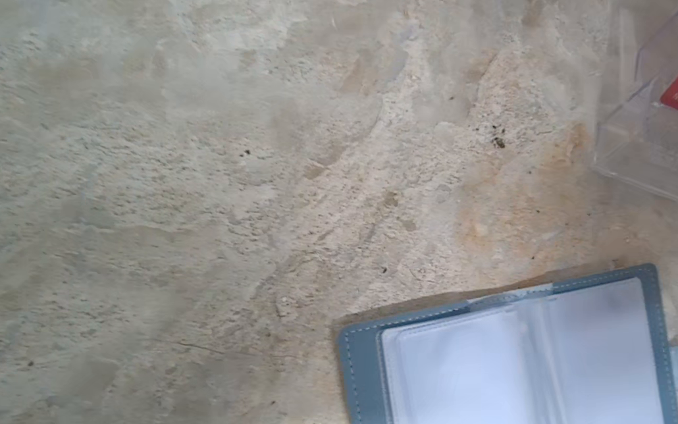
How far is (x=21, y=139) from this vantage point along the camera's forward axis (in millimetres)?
180

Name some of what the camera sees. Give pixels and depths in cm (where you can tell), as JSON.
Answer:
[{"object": "grey marbled tabletop", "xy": [126, 143], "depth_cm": 18.5}, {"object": "clear acrylic tiered rack", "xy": [669, 143]}]

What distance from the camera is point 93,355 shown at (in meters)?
0.17

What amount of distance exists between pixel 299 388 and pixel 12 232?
11.3 cm

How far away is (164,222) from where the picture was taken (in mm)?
180

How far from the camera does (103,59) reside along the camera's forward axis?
19.1 centimetres

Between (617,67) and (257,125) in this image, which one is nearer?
(257,125)

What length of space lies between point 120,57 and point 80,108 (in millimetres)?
24

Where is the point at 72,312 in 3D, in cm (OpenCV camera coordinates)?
(-9.4, 3.5, 16.8)

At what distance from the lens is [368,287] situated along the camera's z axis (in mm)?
184

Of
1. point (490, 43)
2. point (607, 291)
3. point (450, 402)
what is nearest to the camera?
point (450, 402)

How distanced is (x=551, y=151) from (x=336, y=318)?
0.13 metres

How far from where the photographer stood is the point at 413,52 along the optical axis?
0.695 feet

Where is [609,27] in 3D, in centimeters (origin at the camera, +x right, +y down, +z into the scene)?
(14.3, -8.9, 23.2)

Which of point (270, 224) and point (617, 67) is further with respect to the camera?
point (617, 67)

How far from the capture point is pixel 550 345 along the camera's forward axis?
0.583 ft

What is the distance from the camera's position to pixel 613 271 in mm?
194

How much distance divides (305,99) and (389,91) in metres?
0.04
